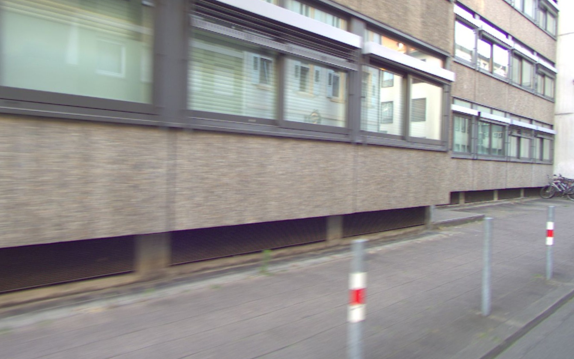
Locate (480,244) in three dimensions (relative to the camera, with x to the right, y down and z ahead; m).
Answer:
(3.44, 1.13, 8.16)

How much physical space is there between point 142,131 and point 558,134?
2441 centimetres

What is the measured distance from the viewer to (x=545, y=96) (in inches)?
850

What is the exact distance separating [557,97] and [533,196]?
557 centimetres

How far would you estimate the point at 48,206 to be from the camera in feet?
11.6

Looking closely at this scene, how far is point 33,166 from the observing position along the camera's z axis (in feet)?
11.3

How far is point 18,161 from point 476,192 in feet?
54.2

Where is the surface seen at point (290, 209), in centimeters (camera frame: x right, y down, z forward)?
(4, 39, 586)

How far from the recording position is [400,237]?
8500 millimetres

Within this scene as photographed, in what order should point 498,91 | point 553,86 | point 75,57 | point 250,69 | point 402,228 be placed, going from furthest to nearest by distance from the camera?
point 553,86 > point 498,91 > point 402,228 > point 250,69 > point 75,57

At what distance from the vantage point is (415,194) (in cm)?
836

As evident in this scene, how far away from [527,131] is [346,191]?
1635 centimetres

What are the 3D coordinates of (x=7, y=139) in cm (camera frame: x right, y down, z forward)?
(-231, -32, 328)

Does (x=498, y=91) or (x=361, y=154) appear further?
(x=498, y=91)

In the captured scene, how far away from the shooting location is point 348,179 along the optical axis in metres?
6.83

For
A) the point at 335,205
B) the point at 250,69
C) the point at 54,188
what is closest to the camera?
the point at 54,188

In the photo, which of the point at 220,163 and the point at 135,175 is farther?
the point at 220,163

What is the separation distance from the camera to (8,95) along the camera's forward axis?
3271 mm

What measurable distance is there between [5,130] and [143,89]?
58.2 inches

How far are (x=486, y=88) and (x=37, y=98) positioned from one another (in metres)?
16.1

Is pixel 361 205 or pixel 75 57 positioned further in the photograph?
pixel 361 205

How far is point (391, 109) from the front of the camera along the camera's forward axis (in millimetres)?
42380

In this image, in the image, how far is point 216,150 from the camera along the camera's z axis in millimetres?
4881
